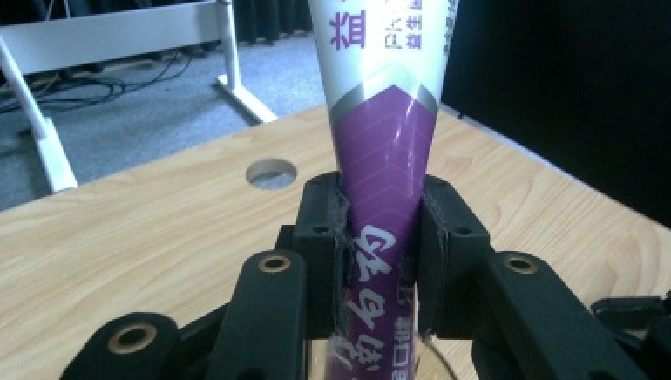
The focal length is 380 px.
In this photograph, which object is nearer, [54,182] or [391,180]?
[391,180]

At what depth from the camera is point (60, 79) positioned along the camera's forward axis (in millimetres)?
1526

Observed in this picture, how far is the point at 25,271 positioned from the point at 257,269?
0.283m

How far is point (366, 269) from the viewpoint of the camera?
90 millimetres

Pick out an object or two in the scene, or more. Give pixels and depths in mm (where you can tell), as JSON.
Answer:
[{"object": "purple-and-white tube", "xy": [387, 149], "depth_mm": 85}, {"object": "clear glass", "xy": [445, 368]}]

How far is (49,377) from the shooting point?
0.700 ft

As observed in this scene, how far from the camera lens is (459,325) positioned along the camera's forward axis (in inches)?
3.17

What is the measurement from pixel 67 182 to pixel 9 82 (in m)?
0.366

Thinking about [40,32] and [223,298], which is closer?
[223,298]

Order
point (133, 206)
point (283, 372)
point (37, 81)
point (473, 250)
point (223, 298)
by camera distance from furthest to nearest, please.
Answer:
point (37, 81), point (133, 206), point (223, 298), point (473, 250), point (283, 372)

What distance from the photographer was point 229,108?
1.555 m

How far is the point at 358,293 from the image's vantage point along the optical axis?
0.297 feet

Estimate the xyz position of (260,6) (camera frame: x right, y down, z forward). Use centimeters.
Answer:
(-39.6, -97.4, 200.0)

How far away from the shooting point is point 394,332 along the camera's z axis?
0.299 feet

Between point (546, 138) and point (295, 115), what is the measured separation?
0.869m

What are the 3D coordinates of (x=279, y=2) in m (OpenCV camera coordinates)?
(-0.306, -1.033, 2.081)

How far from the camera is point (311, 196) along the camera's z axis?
93 millimetres

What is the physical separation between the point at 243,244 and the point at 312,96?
1.447m
